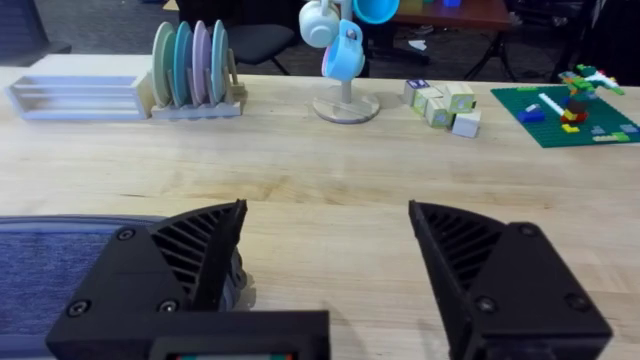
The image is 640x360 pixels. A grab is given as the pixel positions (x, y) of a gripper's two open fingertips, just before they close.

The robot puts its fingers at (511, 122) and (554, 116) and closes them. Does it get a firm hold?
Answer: No

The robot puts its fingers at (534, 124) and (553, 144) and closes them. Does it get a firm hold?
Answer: No

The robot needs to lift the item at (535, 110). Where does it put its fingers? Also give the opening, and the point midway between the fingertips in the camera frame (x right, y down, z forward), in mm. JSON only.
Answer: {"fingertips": [[518, 107], [546, 128]], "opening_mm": 59, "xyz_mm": [306, -84, 539]}

